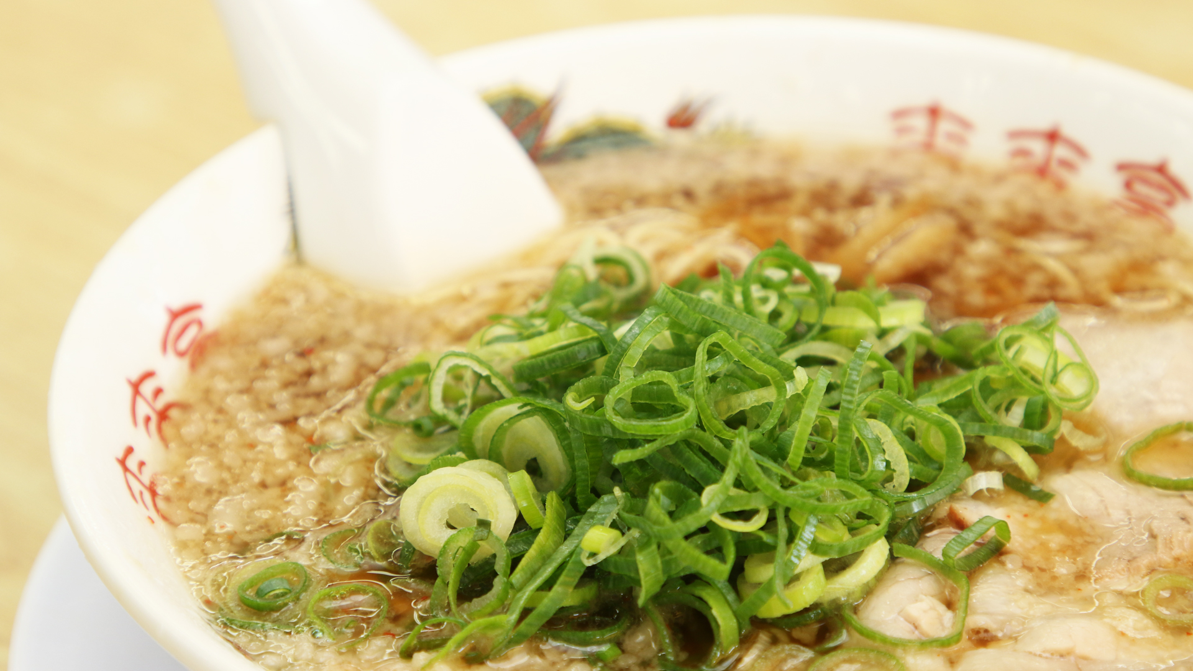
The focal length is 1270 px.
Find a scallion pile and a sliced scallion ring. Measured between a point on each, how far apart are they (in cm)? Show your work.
Scallion pile: at (697, 453), depth ~ 16.1 cm
Sliced scallion ring: at (453, 507), depth ~ 16.5 cm
Offset in the image plane ~ 3.2 cm
Depth offset = 16.5 - 16.1 = 0.4 cm
Total distance = sqrt(offset in the image plane**2 + depth offset**2) = sqrt(3.2**2 + 0.4**2) = 3.2 cm
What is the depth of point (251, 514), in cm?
18.1
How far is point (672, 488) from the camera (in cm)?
15.7
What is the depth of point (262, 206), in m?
0.219
